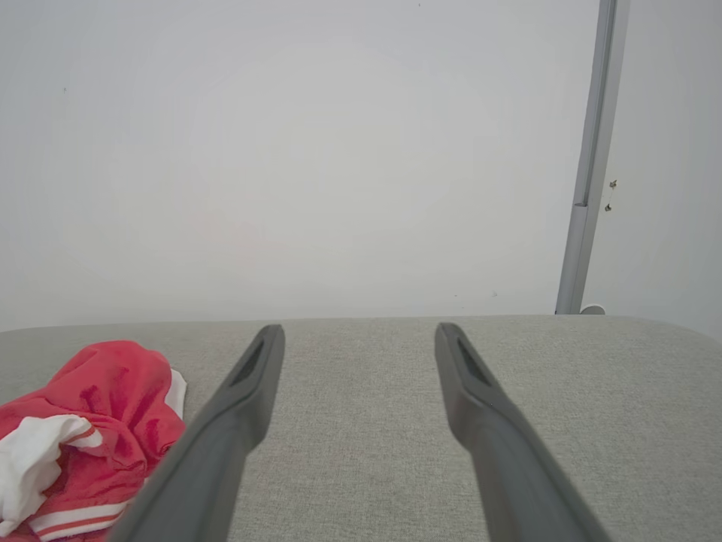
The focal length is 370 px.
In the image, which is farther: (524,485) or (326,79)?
(326,79)

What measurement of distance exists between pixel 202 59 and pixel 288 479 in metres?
0.549

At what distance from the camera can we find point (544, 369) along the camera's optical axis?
1.224ft

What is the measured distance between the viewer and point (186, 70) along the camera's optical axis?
531 mm

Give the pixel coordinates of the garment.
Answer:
(58, 443)

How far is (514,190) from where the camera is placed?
0.574 m

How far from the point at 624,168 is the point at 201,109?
0.667m

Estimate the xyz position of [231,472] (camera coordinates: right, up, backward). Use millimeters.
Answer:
(-26, -40, -74)

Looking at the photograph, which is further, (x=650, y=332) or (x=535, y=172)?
(x=535, y=172)

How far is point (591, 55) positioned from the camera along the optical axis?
501 mm

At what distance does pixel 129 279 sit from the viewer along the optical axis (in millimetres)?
659

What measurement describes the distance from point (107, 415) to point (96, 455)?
4.6cm

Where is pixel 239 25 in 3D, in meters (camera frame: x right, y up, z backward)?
(-0.168, 0.340, -0.508)

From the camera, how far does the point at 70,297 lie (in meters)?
0.680

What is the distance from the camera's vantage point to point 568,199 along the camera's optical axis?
57.2 cm

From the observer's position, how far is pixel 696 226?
635 mm

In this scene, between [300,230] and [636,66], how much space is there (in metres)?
0.557

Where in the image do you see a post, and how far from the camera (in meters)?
(590, 157), 0.591 meters

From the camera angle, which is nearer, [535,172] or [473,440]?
[473,440]
